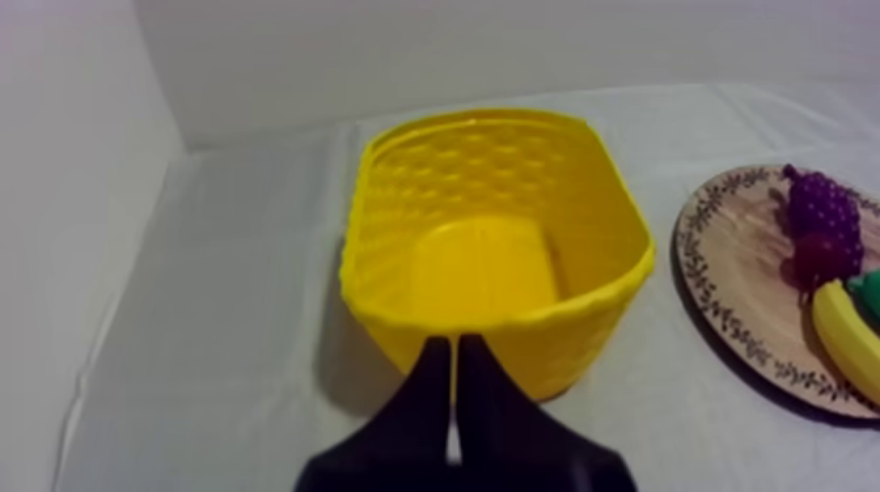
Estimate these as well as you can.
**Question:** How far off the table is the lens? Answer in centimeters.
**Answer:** It's 32.3 cm up.

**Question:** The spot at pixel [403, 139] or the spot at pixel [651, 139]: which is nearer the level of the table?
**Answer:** The spot at pixel [651, 139] is lower.

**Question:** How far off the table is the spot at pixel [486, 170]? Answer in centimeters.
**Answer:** Its height is 5.4 cm.

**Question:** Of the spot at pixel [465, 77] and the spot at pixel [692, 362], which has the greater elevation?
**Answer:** The spot at pixel [465, 77] is higher.

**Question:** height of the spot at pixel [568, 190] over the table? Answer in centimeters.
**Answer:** Its height is 5.0 cm.

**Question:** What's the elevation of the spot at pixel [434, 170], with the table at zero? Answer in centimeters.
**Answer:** Its height is 6.4 cm.

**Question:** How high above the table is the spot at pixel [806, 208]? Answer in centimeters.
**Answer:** Its height is 3.9 cm.

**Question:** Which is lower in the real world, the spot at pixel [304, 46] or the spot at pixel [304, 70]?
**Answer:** The spot at pixel [304, 70] is lower.

